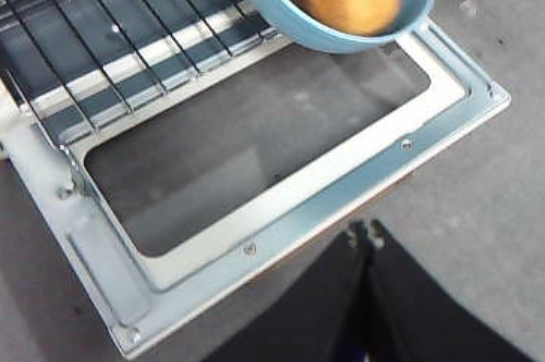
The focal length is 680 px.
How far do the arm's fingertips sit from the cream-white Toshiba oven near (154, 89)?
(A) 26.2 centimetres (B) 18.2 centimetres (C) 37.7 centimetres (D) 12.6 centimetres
C
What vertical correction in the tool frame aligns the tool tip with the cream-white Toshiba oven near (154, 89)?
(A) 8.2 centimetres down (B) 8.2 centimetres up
A
